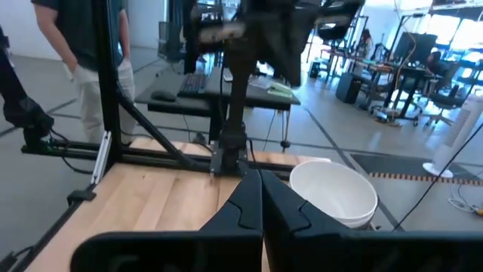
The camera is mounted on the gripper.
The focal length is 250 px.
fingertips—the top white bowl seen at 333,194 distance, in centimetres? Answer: 39.6 cm.
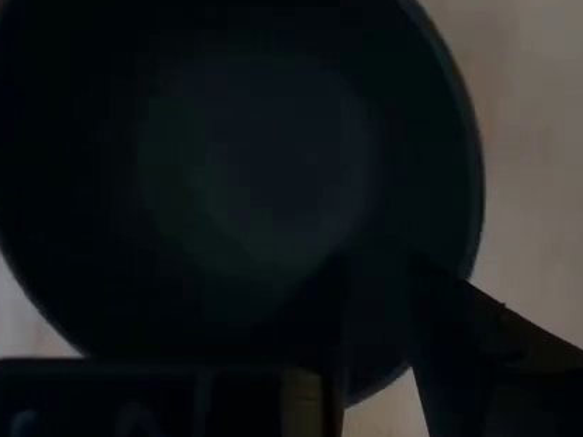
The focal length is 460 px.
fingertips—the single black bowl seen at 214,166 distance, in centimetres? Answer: 10.5 cm.
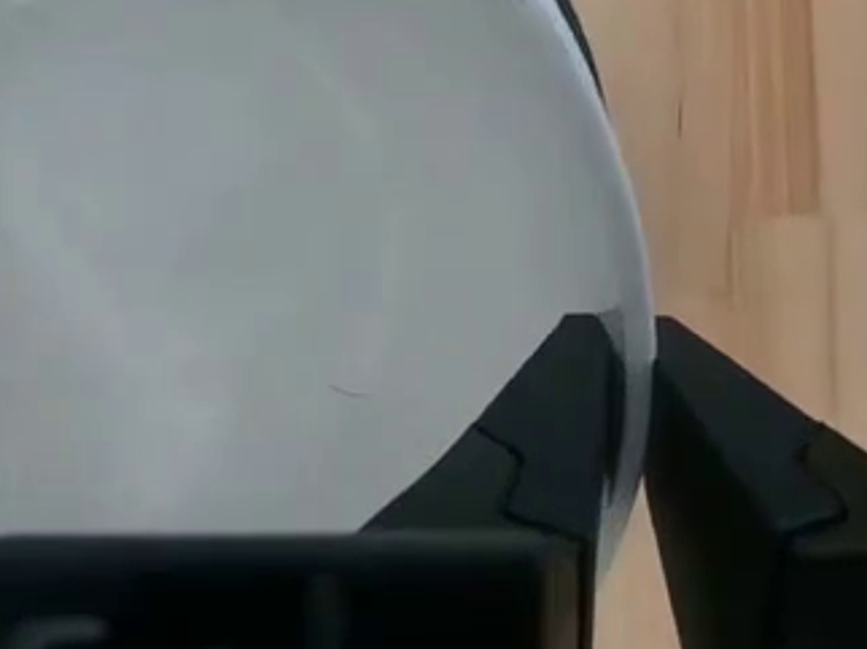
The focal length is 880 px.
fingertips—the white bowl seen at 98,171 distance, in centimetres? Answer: 9.2 cm.
